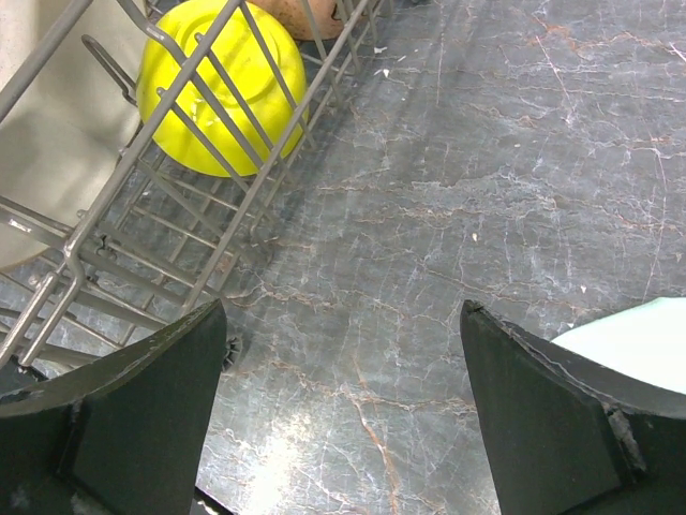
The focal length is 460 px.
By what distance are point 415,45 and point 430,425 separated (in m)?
0.289

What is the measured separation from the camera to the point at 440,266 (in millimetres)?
306

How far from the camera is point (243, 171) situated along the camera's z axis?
30.0cm

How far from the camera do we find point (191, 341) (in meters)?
0.115

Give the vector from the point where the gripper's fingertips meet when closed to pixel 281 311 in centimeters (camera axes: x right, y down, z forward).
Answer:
(-4.2, 2.0, 17.3)

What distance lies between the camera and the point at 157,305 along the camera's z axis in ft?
1.141

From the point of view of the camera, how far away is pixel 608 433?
6.5cm

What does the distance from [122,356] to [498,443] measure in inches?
3.53

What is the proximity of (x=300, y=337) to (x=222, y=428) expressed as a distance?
0.255 feet

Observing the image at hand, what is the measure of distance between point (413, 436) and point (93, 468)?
0.751ft

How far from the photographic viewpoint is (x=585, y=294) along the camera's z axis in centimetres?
27.8

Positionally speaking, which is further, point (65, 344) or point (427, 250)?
point (65, 344)

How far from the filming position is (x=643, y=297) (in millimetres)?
269

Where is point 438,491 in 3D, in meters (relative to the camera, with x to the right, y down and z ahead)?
(0.054, 0.133, 0.260)

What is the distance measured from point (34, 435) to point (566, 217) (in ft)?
0.998

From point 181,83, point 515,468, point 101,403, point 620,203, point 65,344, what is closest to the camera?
point 101,403

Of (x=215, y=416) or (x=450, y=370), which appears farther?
(x=215, y=416)

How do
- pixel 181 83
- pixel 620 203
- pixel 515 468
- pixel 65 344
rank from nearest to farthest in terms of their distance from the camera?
pixel 515 468
pixel 181 83
pixel 620 203
pixel 65 344

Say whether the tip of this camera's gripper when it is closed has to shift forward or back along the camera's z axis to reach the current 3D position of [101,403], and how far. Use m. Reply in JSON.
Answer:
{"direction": "back", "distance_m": 0.075}

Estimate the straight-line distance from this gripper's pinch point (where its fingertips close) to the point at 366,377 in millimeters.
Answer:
155

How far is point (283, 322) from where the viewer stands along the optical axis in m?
0.319

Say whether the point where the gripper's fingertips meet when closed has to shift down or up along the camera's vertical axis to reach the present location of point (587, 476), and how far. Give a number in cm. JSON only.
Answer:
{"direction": "down", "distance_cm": 1.7}

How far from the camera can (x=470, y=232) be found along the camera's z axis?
309 mm

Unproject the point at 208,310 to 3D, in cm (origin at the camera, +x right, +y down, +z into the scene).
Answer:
(-3.8, 1.5, 13.2)

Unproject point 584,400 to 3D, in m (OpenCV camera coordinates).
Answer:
(0.038, 0.023, 0.073)

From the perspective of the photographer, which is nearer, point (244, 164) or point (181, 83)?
point (181, 83)

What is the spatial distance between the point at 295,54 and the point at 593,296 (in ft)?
0.765
